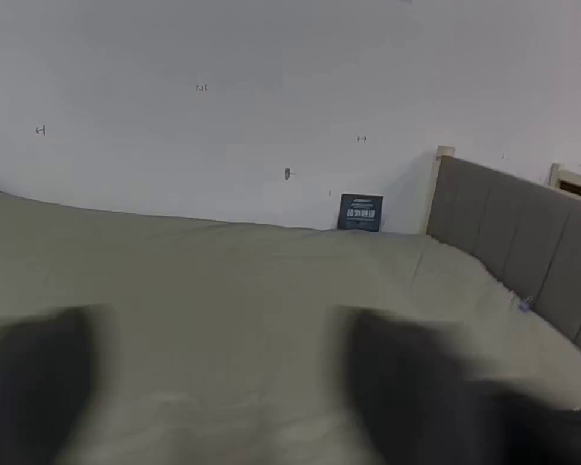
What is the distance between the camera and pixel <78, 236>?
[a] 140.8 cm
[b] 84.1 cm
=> b
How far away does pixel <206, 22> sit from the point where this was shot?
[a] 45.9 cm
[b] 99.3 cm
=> b
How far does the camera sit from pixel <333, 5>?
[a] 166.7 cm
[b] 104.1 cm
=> b
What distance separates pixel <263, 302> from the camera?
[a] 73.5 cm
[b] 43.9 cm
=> a
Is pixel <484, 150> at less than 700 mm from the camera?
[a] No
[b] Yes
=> a
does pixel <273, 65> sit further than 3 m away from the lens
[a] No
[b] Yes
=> a
